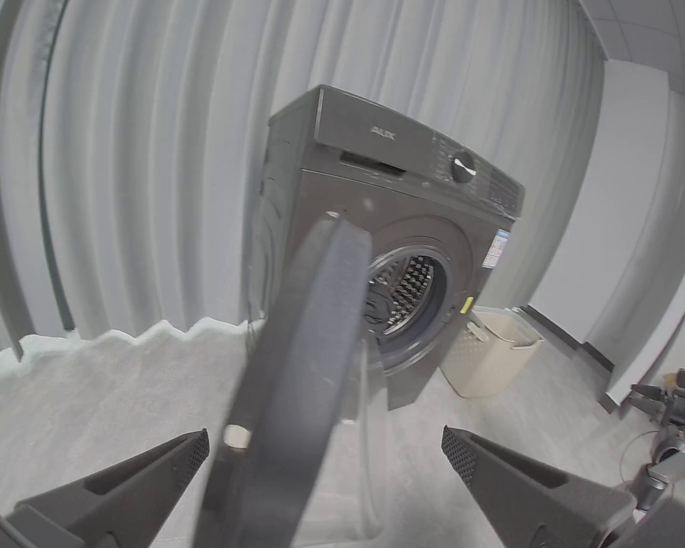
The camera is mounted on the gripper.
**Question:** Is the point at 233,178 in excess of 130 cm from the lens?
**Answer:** Nope

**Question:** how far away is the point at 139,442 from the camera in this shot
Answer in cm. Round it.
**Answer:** About 47 cm

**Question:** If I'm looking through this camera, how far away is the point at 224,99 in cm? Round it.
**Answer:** About 68 cm

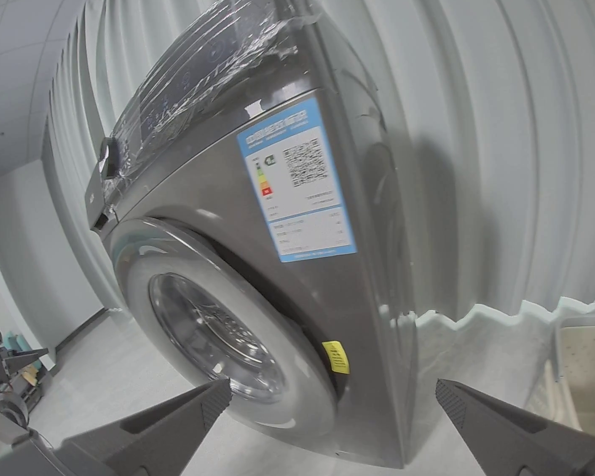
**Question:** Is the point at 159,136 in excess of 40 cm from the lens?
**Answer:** Nope

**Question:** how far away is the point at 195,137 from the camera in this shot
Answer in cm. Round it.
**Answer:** About 18 cm

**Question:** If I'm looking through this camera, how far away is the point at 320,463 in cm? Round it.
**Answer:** About 41 cm

